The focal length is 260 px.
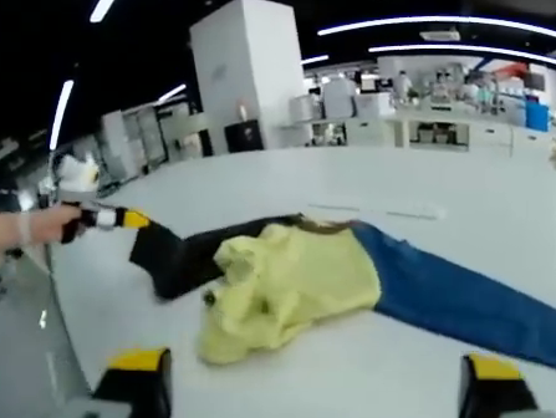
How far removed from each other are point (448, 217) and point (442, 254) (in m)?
0.131

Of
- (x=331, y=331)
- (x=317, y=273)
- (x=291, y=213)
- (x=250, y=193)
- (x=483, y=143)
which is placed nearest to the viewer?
(x=331, y=331)

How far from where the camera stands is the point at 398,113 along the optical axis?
8.122 feet

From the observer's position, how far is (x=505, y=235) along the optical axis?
32.9 cm

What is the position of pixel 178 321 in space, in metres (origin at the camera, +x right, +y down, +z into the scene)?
(-0.149, 0.158, 0.336)

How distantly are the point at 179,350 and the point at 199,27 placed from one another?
12.581 ft

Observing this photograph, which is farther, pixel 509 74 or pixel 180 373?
pixel 509 74

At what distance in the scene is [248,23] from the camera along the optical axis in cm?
250.2

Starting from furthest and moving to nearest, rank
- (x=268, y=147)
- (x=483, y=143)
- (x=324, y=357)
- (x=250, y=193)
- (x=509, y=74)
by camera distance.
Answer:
(x=509, y=74) > (x=268, y=147) > (x=483, y=143) > (x=250, y=193) > (x=324, y=357)

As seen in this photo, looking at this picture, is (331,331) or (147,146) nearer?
(331,331)

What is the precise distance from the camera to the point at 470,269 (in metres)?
0.293

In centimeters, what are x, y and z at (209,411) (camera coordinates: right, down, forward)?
(-7.8, 20.2, 20.3)

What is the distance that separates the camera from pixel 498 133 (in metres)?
1.556

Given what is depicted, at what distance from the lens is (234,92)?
9.883 ft

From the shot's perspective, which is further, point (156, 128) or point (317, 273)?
point (156, 128)

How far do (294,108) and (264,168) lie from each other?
2056 millimetres

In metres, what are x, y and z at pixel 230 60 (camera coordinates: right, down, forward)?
(-0.628, -1.832, 2.830)

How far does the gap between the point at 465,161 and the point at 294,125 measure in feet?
7.839

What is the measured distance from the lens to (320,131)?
3.404 meters

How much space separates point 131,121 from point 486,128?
6.533 m

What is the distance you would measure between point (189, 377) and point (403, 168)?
2.459 ft

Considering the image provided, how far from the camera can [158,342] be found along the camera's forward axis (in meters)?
0.305

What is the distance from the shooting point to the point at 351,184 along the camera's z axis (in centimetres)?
68.3
